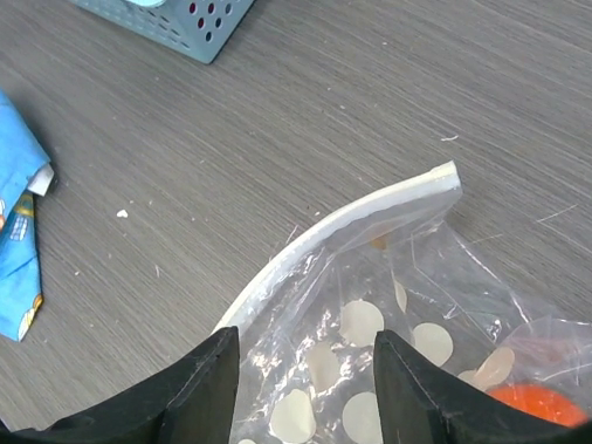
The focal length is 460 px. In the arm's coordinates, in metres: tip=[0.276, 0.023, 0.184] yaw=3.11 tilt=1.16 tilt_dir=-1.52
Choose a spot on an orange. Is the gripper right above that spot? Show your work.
Orange: pixel (543, 402)
Going straight down, the gripper lands at: (347, 370)
Offset right in the picture ≈ 0.105 m
Offset up in the picture ≈ -0.019 m
Picture right, in the arm's axes = (cos(yaw), sin(yaw)) = (cos(3.11), sin(3.11)) = (-1.000, 0.032)
Picture up, in the arm's axes = (-sin(yaw), cos(yaw)) = (-0.032, -1.000)
Move = offset right × picture right + offset up × picture up = 0.105 × (-1.000, 0.032) + (-0.019) × (-0.032, -1.000) = (-0.104, 0.022) m
New position = tip + move = (0.276, 0.023) + (-0.104, 0.022) = (0.172, 0.045) m
Distance to move = √((-0.104)² + 0.022²) = 0.106 m
Lined up (within 0.02 m)? 0.106 ≥ 0.02, so no
